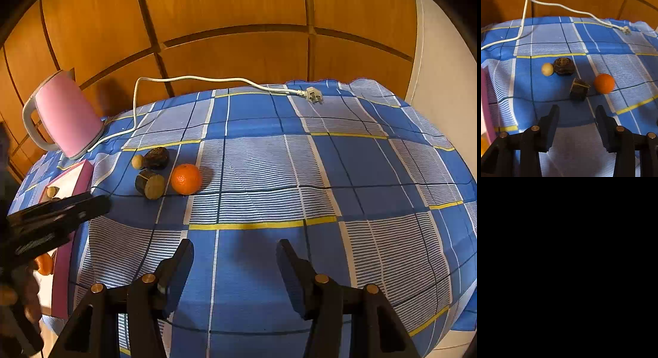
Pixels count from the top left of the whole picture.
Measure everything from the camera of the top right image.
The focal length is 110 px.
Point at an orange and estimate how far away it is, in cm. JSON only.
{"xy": [604, 83], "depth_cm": 19.1}
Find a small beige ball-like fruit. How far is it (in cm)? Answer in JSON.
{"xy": [547, 69], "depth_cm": 19.5}
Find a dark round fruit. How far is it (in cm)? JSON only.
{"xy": [564, 66], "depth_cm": 20.4}
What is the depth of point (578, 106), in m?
0.184
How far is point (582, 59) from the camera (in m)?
0.255
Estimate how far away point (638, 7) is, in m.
0.418
